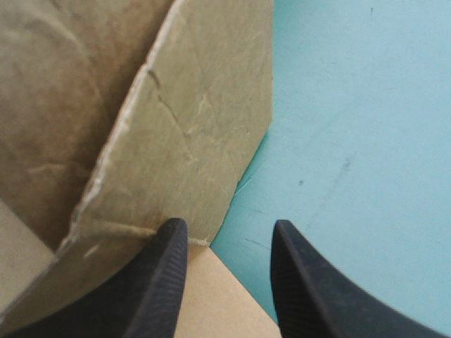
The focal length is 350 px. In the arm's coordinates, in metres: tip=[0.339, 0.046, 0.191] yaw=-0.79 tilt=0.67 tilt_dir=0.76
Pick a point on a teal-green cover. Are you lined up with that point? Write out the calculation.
Teal-green cover: pixel (352, 105)
Going straight down, the gripper lands at: (221, 252)
Gap right in the picture ≈ 0.098 m
Gap up in the picture ≈ 0.111 m
Picture right, in the arm's axes = (cos(yaw), sin(yaw)) = (cos(-0.79), sin(-0.79)) = (0.704, -0.710)
Picture up, in the arm's axes = (-sin(yaw), cos(yaw)) = (0.710, 0.704)
Move = gap right · picture right + gap up · picture up = 0.098 · (0.704, -0.710) + 0.111 · (0.710, 0.704) = (0.148, 0.009) m
Goal = tip + move = (0.339, 0.046) + (0.148, 0.009) = (0.487, 0.055) m
Length of the move = √(0.148² + 0.009²) = 0.148 m
Lined up (within 0.02 m)? 0.148 ≥ 0.02, so no
